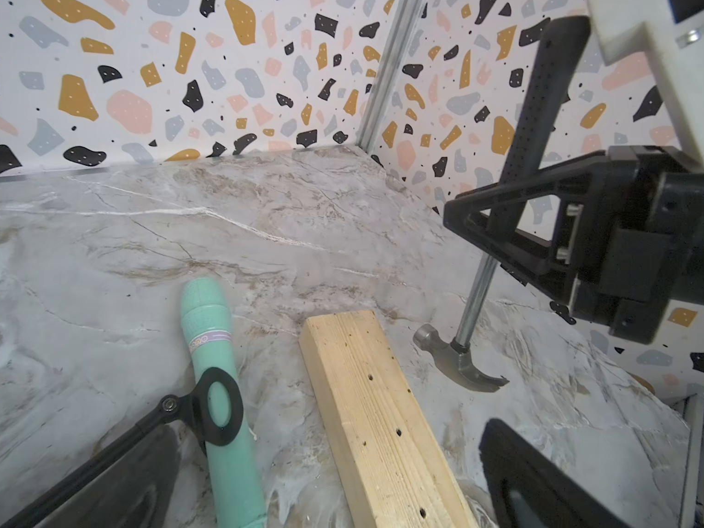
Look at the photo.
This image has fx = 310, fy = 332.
**Does reaching the wooden block at pixel 396,477 mean moving the hand left or right?**
right

**From the tips of the fingers, how far forward along the approach axis is the wooden block at pixel 396,477?**
approx. 3 inches

